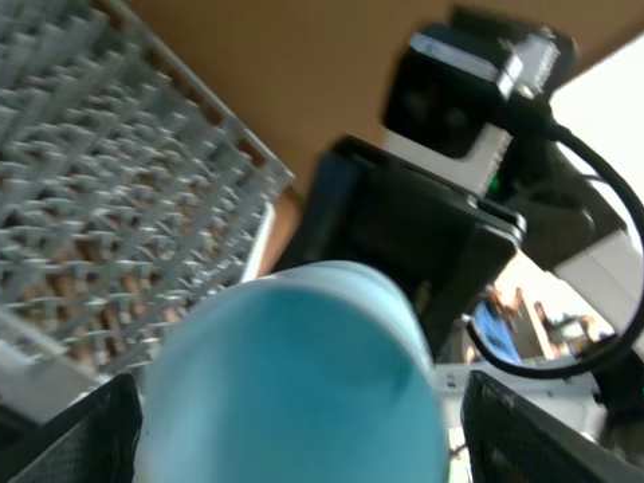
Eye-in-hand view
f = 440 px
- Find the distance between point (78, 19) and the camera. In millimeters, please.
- Somewhere near 565mm.
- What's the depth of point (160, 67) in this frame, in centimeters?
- Its depth is about 64.6cm.
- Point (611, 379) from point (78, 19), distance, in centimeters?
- My estimate is 73.6cm.
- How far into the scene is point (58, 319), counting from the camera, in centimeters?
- Estimated at 39.2cm.
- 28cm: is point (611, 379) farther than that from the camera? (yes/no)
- Yes.
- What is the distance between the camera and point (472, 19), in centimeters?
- Maybe 19.0cm.
